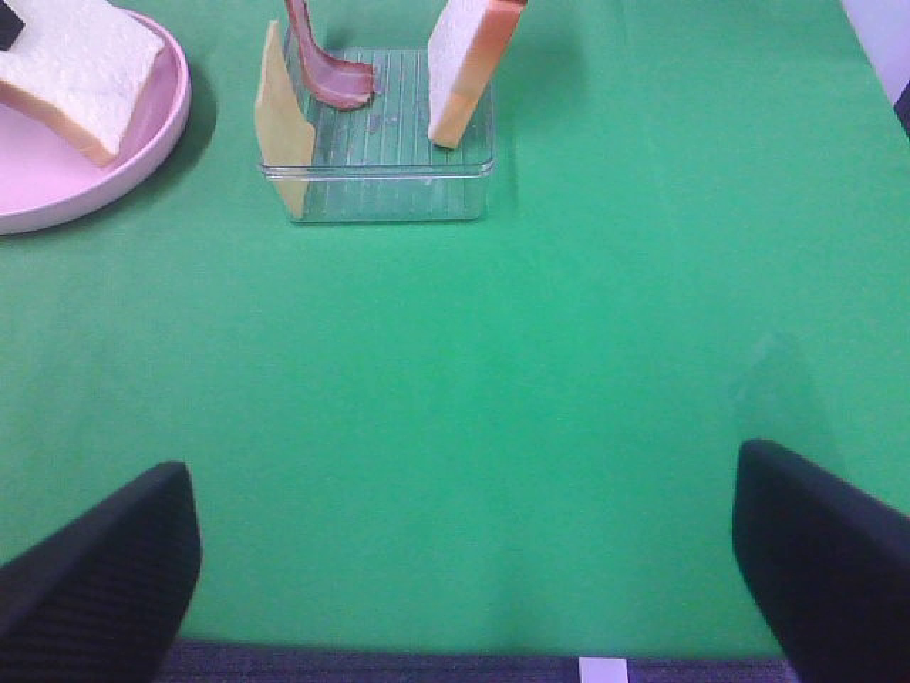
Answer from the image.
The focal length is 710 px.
Q1. Does dragging the pink plate located at [51, 185] rightward take it away from the middle of the image?
A1. No.

Q2. If the pink plate located at [51, 185] had to be moved to sit on the centre marker, should it go left or right?
A2. Right.

